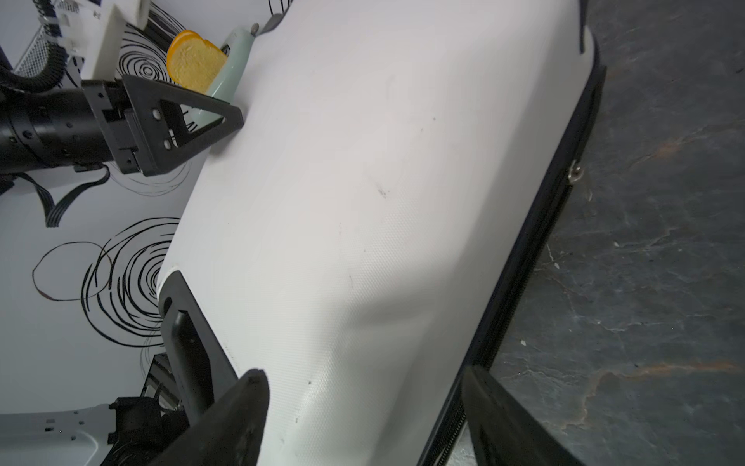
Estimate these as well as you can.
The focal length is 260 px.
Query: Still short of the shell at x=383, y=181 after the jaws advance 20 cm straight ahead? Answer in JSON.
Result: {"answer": false}
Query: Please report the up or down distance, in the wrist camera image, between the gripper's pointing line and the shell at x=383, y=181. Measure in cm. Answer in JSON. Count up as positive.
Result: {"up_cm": 5.2}
